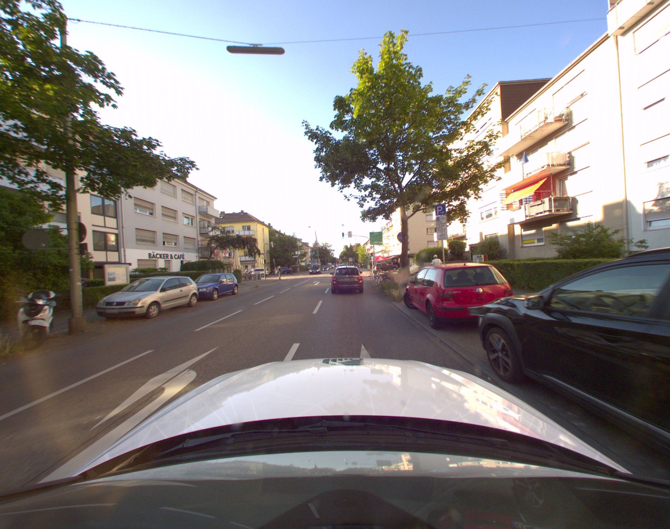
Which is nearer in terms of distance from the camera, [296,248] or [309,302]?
[309,302]

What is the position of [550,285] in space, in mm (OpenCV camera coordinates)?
(2142, 226, 2545)

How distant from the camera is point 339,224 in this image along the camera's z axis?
147 feet

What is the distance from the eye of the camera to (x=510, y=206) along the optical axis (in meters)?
20.6

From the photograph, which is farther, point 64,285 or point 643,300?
point 64,285

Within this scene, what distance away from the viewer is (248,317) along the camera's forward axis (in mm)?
7734

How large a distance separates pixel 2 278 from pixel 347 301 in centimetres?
1198

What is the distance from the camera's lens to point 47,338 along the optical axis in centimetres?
581

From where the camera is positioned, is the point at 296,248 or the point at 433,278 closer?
the point at 433,278

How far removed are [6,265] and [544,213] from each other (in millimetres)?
26970

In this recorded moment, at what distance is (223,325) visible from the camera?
6843 millimetres

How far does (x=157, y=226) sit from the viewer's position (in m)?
25.4

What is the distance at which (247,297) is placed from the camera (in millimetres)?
14043

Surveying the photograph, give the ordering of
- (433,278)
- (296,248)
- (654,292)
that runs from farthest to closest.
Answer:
(296,248)
(433,278)
(654,292)

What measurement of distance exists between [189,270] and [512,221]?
2816cm

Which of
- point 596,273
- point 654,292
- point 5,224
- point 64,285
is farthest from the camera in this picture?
point 64,285

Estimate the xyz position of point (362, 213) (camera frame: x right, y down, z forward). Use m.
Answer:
(1.36, -2.98, 15.39)

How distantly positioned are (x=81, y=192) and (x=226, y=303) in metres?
6.62

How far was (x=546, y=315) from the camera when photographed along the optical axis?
2.47 meters

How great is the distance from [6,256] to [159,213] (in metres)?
20.1

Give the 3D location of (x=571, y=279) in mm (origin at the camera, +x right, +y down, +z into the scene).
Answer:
(2137, 154, 2308)

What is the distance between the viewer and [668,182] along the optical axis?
10915 millimetres

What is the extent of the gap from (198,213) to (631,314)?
3796 centimetres
